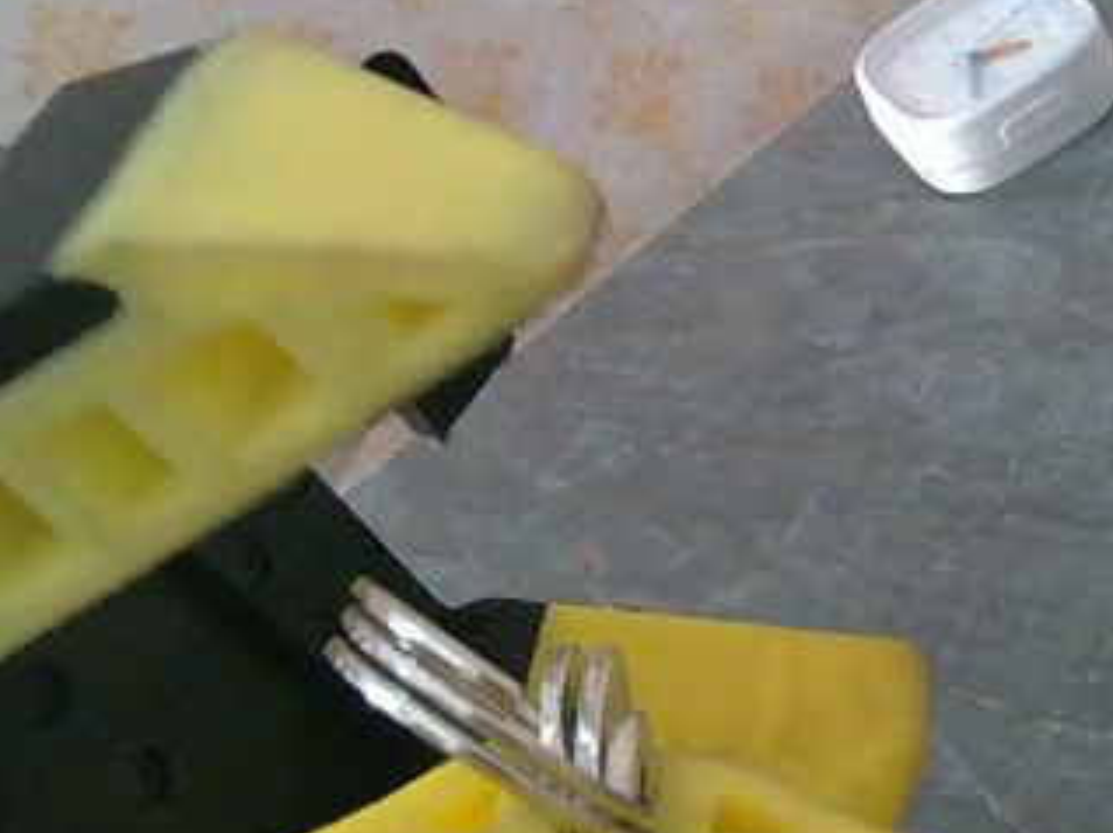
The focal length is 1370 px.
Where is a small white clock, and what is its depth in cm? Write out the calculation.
Position in the image: (999, 71)
Opposite edges: (891, 141), (1092, 7)
Size in the image = sqrt((1092 - 891)^2 + (141 - 7)^2) = 242 px
Physical size: about 9.3 cm
Depth = focal length * physical size / size in the image = 1370 * 9.3 / 242 = 52.6 cm
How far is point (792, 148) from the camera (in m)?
0.66
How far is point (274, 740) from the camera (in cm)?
16.5
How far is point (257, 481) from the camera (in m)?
0.11
